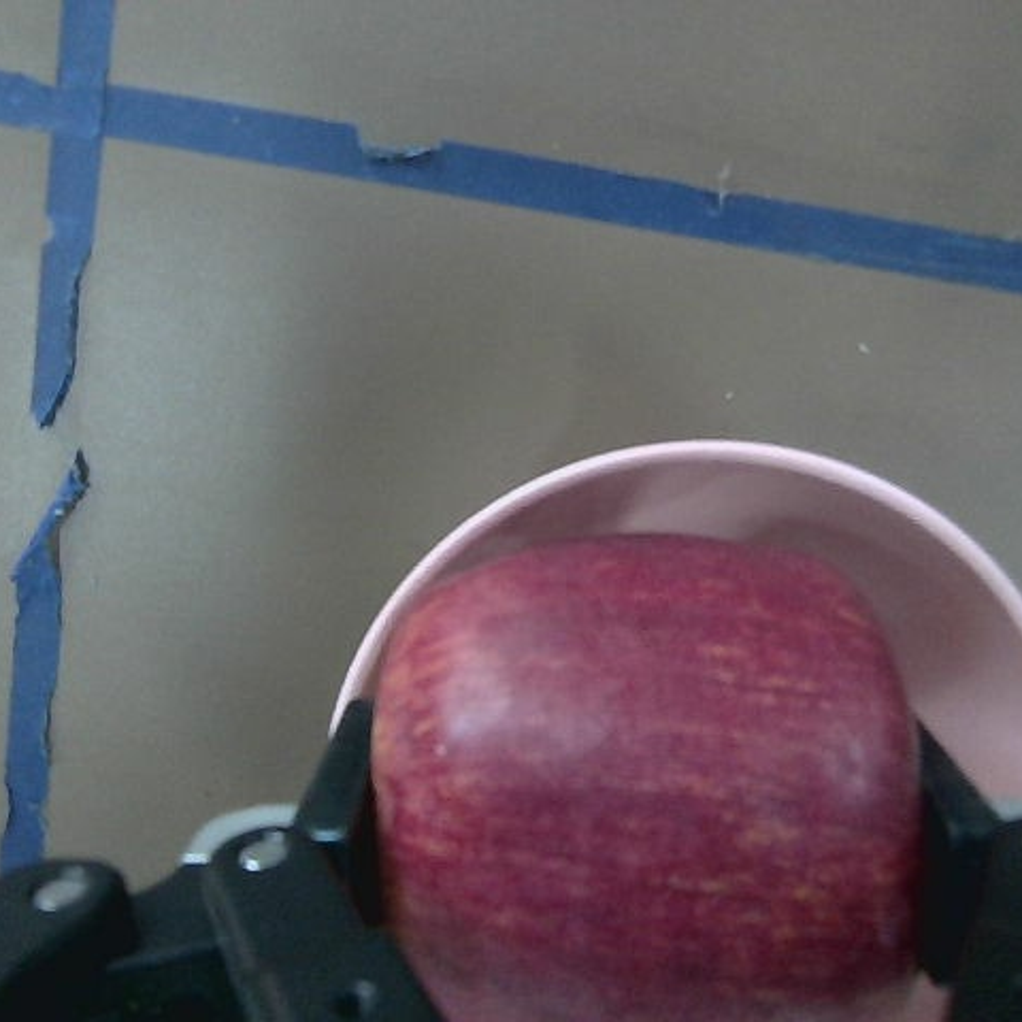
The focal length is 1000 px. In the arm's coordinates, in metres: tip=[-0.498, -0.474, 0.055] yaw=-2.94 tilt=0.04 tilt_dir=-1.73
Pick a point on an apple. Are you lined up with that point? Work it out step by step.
Apple: pixel (644, 739)
Going straight down, the gripper lands at: (621, 748)
Offset right in the image ≈ 0.000 m
Offset up in the image ≈ 0.017 m
Image right, in the arm's axes = (cos(yaw), sin(yaw)) = (cos(-2.94), sin(-2.94)) = (-0.980, -0.200)
Image up, in the arm's axes = (-sin(yaw), cos(yaw)) = (0.200, -0.980)
Move = offset right · image right + offset up · image up = 0.000 · (-0.980, -0.200) + 0.017 · (0.200, -0.980) = (0.003, -0.017) m
Goal = tip + move = (-0.498, -0.474) + (0.003, -0.017) = (-0.495, -0.491) m
Length of the move = √(0.003² + (-0.017)²) = 0.017 m
Lined up (within 0.02 m)? 0.017 < 0.02, so yes
